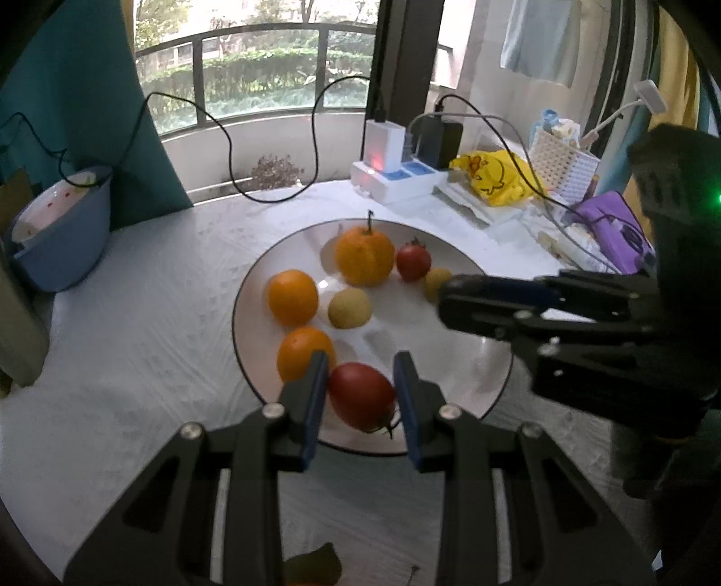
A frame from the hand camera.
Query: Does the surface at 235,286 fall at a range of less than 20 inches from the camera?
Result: yes
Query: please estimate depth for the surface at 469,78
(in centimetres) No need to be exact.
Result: approximately 146 centimetres
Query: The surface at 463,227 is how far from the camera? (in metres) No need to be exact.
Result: approximately 0.28 metres
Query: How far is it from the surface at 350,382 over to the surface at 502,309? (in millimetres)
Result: approximately 75 millimetres
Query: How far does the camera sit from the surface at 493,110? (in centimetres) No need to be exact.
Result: approximately 162 centimetres
